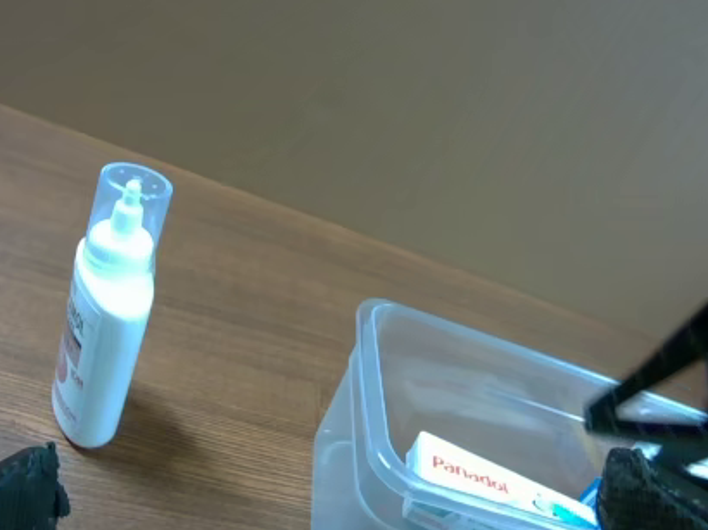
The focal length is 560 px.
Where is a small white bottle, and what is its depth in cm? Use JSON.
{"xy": [114, 256], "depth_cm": 23.6}
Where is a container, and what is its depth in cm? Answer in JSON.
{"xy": [441, 380], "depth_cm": 34.5}
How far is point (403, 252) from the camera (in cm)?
64.7
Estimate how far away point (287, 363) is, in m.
0.400
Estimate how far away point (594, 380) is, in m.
0.340
